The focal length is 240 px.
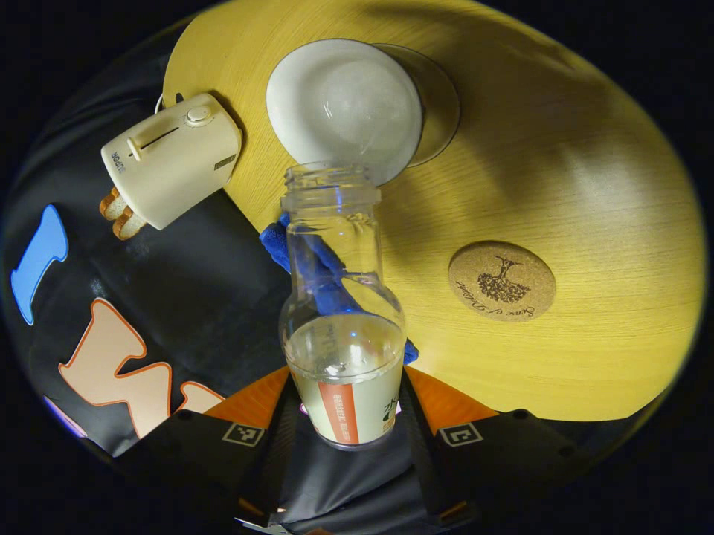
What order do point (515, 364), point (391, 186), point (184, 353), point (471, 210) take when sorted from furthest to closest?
point (184, 353) → point (515, 364) → point (391, 186) → point (471, 210)

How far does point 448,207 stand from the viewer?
152mm

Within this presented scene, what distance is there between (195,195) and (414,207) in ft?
1.026

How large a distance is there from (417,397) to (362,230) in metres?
0.094

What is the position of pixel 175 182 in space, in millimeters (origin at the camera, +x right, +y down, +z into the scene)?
(-196, -107, 188)

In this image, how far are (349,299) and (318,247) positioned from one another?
2.6 cm

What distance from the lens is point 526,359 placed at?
0.697ft

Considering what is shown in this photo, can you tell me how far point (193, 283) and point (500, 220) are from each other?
47.3cm

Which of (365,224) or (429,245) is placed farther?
(429,245)

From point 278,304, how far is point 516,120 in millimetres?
496

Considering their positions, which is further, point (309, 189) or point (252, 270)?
point (252, 270)

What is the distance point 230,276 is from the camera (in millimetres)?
421

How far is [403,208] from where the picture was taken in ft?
0.587

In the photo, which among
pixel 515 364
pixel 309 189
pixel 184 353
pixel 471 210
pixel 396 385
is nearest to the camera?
pixel 309 189

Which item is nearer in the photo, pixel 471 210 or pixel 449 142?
pixel 449 142

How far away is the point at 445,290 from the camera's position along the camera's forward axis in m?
0.225

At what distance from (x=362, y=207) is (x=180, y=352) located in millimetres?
460

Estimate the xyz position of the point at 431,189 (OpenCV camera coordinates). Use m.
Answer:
(0.051, -0.061, 0.149)

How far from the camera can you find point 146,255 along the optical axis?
31.7 centimetres

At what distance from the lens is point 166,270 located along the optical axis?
34.2cm

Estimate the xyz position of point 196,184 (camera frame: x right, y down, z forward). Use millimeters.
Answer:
(-205, -123, 239)

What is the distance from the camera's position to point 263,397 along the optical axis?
0.313ft

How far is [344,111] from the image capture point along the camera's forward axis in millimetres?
101
